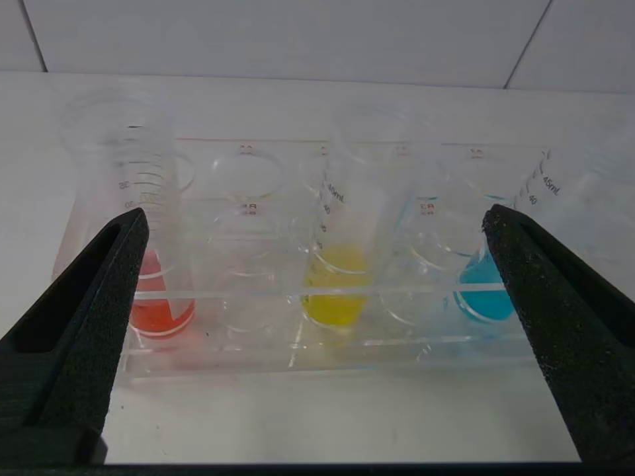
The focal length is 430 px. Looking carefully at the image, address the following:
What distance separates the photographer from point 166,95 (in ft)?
1.086

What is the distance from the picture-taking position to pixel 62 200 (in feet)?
0.819

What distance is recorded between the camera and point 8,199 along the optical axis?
0.799 ft

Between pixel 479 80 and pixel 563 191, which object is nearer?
pixel 563 191

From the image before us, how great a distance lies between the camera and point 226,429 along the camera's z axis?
0.184 m

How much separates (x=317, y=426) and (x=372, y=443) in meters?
0.025

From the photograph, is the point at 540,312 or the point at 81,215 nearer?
the point at 540,312

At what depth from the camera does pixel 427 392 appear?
212 mm

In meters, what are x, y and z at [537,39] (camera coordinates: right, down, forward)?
(0.190, -0.172, 0.381)

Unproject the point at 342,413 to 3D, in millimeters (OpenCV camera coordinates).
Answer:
(11, 81, 198)

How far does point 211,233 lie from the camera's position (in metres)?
0.251

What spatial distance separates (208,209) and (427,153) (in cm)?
17.5

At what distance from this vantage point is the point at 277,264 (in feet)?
0.803

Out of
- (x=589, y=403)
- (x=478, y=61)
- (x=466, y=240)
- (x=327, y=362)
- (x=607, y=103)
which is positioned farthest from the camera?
(x=607, y=103)

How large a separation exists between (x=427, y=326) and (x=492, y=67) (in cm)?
27.6

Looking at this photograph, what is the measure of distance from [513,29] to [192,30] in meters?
0.267

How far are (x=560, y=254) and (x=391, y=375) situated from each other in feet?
0.433

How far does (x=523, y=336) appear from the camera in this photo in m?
0.241

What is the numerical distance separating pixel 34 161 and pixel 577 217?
37.3cm

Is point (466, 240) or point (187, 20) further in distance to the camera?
point (187, 20)

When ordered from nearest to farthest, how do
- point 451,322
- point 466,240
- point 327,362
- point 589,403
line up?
1. point 589,403
2. point 327,362
3. point 451,322
4. point 466,240

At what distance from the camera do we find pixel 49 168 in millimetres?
264

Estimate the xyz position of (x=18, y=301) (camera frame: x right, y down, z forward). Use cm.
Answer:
(-15.2, 3.3, 20.5)
